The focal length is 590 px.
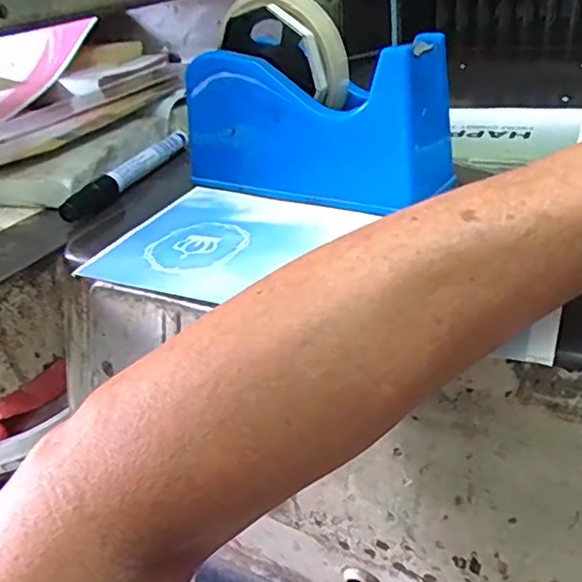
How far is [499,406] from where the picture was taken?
0.23m

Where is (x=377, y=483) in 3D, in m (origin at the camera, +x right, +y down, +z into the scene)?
(0.038, 0.084, 0.257)

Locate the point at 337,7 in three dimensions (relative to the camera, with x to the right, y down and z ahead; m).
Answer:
(0.047, -0.285, 0.595)

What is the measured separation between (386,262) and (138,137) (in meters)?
0.34

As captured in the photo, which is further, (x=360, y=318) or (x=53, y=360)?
(x=53, y=360)

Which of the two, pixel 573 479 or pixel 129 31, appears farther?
pixel 129 31

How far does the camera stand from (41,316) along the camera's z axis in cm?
33.4

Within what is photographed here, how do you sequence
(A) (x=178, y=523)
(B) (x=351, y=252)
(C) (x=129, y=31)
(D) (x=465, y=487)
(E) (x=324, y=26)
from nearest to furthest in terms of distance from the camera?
1. (A) (x=178, y=523)
2. (B) (x=351, y=252)
3. (D) (x=465, y=487)
4. (E) (x=324, y=26)
5. (C) (x=129, y=31)

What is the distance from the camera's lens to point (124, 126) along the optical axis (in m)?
0.47

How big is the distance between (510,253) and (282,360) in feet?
0.26

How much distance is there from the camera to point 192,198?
378mm

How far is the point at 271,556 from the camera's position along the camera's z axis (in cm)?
35.3

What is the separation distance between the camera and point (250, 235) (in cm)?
31.7

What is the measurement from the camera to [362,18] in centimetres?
73.8

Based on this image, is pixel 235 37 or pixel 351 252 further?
pixel 235 37

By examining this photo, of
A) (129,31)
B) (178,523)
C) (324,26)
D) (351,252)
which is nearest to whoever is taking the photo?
(178,523)

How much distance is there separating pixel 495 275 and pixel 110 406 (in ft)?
0.42

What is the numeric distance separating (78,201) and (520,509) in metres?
0.30

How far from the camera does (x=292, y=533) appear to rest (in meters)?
0.33

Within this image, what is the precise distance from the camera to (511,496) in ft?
0.76

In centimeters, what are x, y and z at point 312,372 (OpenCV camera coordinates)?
(0.6, 2.4, 17.6)

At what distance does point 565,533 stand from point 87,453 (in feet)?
0.57

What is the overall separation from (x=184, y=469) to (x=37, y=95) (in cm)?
57.6
